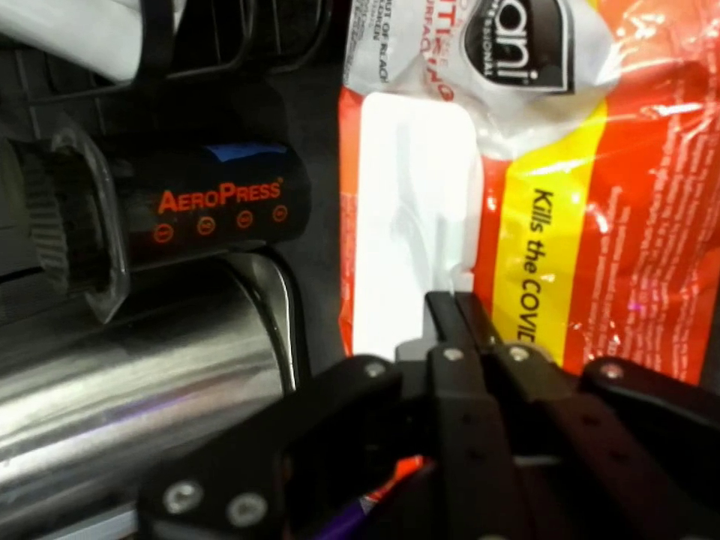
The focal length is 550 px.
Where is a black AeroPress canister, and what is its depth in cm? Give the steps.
Position in the image: (133, 203)
Endpoints: (33, 241), (256, 142)
Apparent size = √((256 − 33)² + (241 − 142)²) = 244 px
True size ≈ 12.6 cm
Depth = focal length × true size ÷ apparent size = 550 × 12.6 ÷ 244 = 28.4 cm
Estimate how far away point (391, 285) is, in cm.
19.8
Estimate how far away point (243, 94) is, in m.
0.356
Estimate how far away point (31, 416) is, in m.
0.288
